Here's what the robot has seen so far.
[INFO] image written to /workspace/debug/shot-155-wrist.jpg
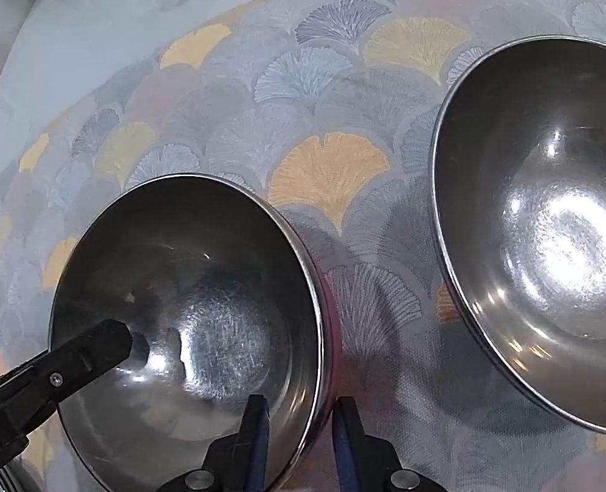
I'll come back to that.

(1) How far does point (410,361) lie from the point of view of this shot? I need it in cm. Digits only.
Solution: 13.9
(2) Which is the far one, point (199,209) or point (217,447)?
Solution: point (199,209)
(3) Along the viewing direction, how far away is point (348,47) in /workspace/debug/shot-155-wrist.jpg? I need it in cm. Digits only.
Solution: 18.7
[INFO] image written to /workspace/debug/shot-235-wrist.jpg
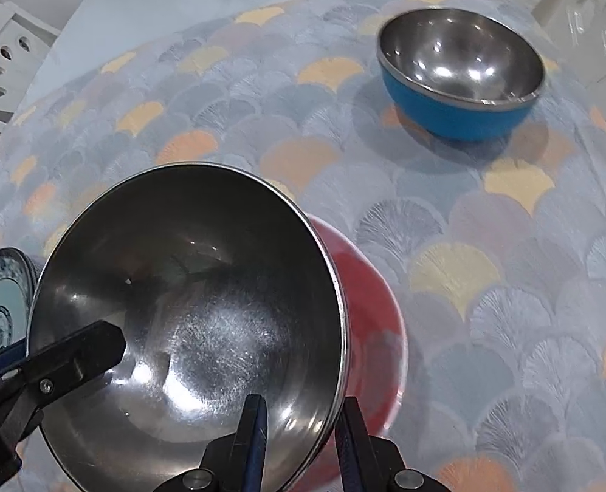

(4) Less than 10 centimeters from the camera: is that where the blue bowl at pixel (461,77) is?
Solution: Nope.
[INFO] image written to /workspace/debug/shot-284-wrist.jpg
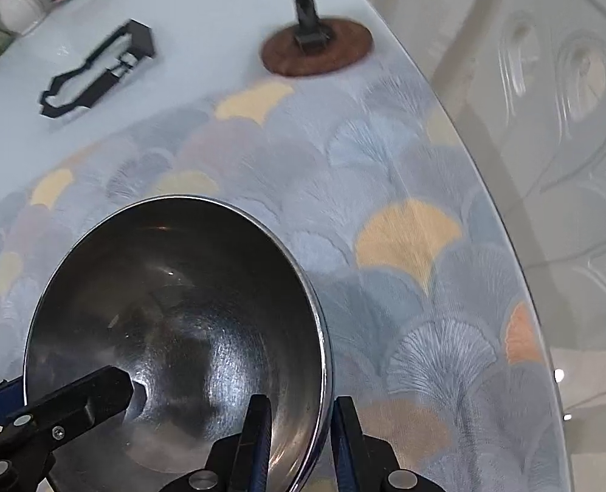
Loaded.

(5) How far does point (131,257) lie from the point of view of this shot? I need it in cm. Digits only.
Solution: 14.4
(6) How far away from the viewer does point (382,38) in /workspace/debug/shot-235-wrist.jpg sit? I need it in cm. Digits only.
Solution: 23.4
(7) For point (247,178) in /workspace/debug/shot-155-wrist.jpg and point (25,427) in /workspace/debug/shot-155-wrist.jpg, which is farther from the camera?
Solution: point (247,178) in /workspace/debug/shot-155-wrist.jpg
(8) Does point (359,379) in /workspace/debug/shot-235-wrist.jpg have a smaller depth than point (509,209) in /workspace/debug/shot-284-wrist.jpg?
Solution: Yep.
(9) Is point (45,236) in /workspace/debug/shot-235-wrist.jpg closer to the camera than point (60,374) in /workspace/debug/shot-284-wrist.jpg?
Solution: Nope.
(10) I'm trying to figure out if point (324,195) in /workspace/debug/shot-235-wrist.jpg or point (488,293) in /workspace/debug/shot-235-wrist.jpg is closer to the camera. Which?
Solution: point (488,293) in /workspace/debug/shot-235-wrist.jpg
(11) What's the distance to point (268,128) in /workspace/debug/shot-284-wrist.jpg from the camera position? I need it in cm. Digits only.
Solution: 24.3
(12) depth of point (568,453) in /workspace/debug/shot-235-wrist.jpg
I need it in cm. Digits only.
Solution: 15.7
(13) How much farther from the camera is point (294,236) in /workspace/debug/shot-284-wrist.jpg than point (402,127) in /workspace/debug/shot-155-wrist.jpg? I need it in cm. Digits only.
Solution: 4.4
